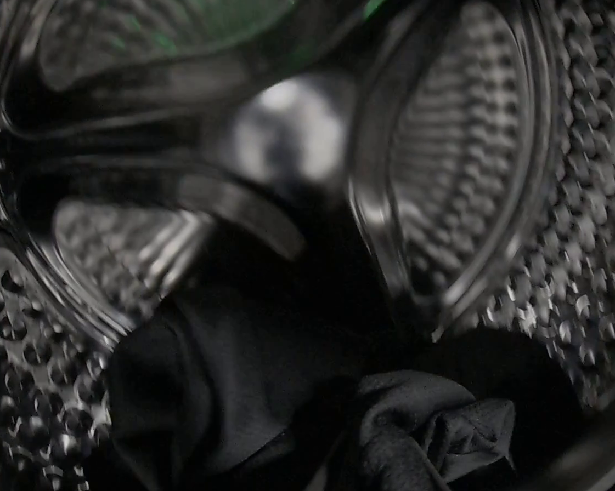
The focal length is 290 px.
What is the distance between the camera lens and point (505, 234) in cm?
25.2

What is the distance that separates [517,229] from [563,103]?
0.442ft

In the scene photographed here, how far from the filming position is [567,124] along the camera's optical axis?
18.3 centimetres

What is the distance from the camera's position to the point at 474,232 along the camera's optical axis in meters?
0.264

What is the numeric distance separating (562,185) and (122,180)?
37.1 cm

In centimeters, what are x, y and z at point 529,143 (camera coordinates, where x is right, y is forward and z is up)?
(21.2, 22.2, 11.0)

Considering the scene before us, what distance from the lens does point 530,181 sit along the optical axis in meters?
0.229

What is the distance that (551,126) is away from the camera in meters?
0.200

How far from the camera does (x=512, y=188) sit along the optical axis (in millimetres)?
243

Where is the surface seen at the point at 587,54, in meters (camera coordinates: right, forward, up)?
(0.208, 0.133, 0.165)

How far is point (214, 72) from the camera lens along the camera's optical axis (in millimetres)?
160

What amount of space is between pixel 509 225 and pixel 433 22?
0.207m

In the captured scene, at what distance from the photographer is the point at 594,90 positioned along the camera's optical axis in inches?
5.57

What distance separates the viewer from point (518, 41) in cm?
18.6

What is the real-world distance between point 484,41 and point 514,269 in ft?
0.741

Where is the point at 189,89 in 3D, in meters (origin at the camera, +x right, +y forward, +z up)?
(-0.075, 0.165, 0.096)
